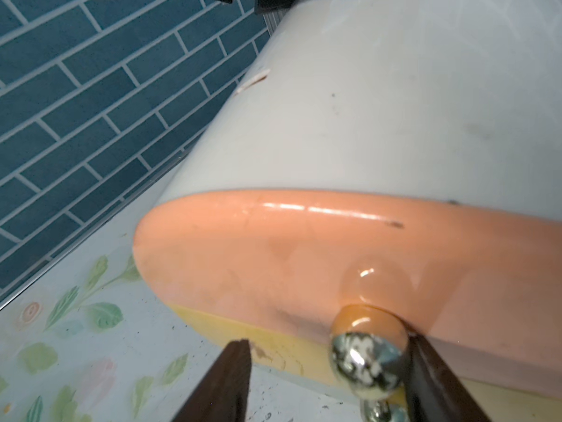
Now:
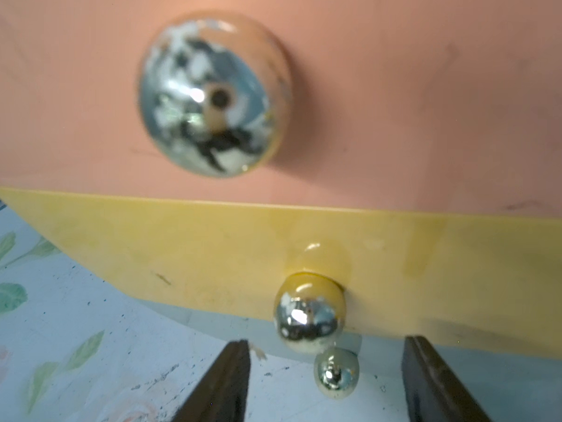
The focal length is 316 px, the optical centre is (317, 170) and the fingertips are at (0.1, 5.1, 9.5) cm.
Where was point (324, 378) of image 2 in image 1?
[372, 416]
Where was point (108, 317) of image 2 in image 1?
[190, 342]
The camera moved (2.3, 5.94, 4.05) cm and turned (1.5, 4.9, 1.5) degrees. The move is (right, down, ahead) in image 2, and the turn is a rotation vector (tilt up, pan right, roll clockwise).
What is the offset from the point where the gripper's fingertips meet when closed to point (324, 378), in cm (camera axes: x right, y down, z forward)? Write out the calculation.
Match in image 1: (372, 416)
Lens distortion: small, but non-square pixels can throw off triangulation
Depth ≈ 15.5 cm
Right of the camera ≈ 0.3 cm
Down from the camera ≈ 9.5 cm
From the fingertips = (right, down, depth) − fingertips = (0.3, 9.5, 15.5) − (0.1, 5.1, 9.5) = (0.2, 4.4, 6.0) cm
Would closing now pinch that exact spot? no
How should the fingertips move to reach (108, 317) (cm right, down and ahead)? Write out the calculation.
Match in image 1: (190, 342)
Lens distortion: small
Corrected for the turn = (190, 342) rotated by (-1.5, -4.9, -1.5) degrees = (160, 364)
Disparity in x = 160 − 108 = 52 px
Pixels from centre = 160 − 317 = -157 px
Depth = (focal length × move right − pixels from centre × move ahead) ÷ disparity = (316 × 2.3 − (-157) × 4.05) ÷ 52 = (726.8 − (-635.85)) ÷ 52 = 1362.65 ÷ 52 = 26.2 cm
Right of the camera ≈ -17.4 cm
Down from the camera ≈ 11.3 cm
From the fingertips = (right, down, depth) − fingertips = (-17.4, 11.3, 26.2) − (0.1, 5.1, 9.5) = (-17.5, 6.2, 16.7) cm
Would closing now pinch that exact spot? no
